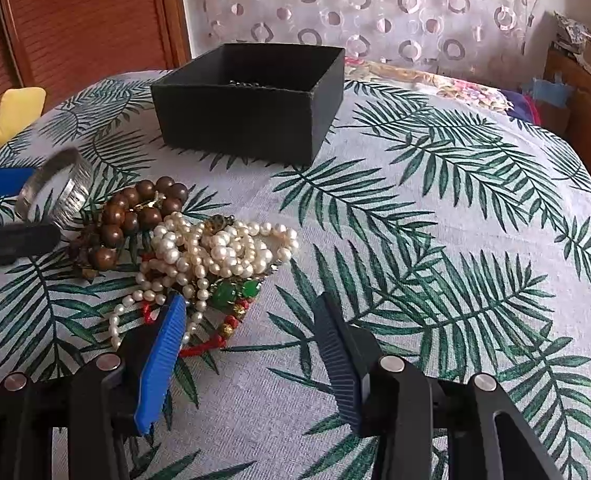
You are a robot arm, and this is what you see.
<question>Give me the depth of point (150,39). Round it.</question>
<answer>105 centimetres</answer>
<question>Along the viewing direction, how far away is the black box at (252,101)? Round it.</question>
<answer>20 centimetres</answer>
<question>How much distance separates the camera from the pearls at (220,249)? Round it.</question>
<answer>15 centimetres</answer>
<question>Where along the depth axis is point (221,15), counting from the camera? Round it.</question>
<answer>181 centimetres</answer>
<question>Which one is more distant from the lens: point (276,446) or point (249,361)?</question>
<answer>point (249,361)</answer>
<question>depth of point (8,370)
Round it.</question>
<answer>11 centimetres</answer>
<question>Tell me which of point (267,93) and point (441,455) is more distant from the lens.</question>
<answer>point (267,93)</answer>
